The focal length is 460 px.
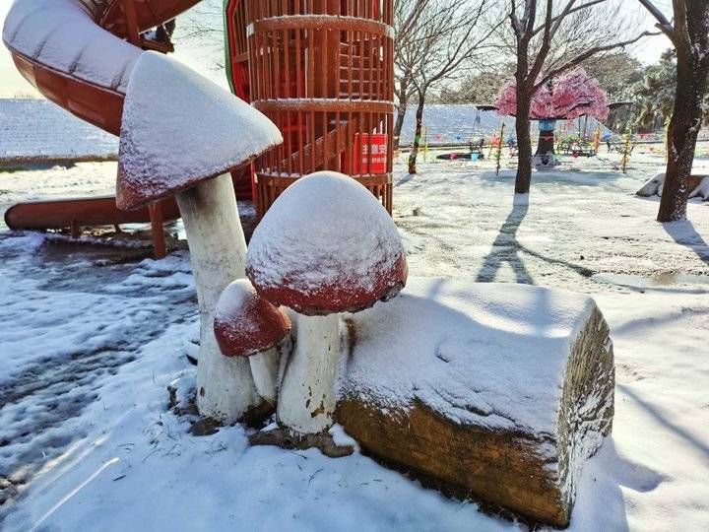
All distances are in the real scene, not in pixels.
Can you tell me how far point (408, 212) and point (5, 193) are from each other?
10863 millimetres

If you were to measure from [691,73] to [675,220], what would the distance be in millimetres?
2176

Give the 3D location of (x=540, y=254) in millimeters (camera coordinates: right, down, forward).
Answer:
(2282, -139, 5715)

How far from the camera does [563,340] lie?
5.65ft

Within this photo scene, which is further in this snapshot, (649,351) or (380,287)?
(649,351)

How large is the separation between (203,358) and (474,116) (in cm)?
4378

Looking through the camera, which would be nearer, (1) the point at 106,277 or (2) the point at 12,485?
(2) the point at 12,485

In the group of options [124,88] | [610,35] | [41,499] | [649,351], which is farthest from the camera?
[610,35]

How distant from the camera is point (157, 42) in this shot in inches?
260

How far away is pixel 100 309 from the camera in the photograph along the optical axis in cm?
423

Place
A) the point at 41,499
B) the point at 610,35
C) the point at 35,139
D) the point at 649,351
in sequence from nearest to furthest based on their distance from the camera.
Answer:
the point at 41,499 → the point at 649,351 → the point at 610,35 → the point at 35,139

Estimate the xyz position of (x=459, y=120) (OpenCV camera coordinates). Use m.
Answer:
(9.36, -12.96, 41.47)

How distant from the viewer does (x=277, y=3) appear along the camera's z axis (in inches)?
174

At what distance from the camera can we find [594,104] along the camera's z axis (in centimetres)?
2081

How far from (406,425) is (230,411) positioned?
913mm

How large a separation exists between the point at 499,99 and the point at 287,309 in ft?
70.2

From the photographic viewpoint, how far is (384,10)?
464 cm

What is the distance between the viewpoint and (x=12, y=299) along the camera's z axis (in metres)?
4.57

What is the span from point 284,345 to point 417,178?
1375 cm

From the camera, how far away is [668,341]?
3252mm

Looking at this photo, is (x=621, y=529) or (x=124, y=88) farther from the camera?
(x=124, y=88)

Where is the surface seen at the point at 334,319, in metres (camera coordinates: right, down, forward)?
(-0.09, 0.23, 2.00)

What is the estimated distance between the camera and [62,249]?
6.58m
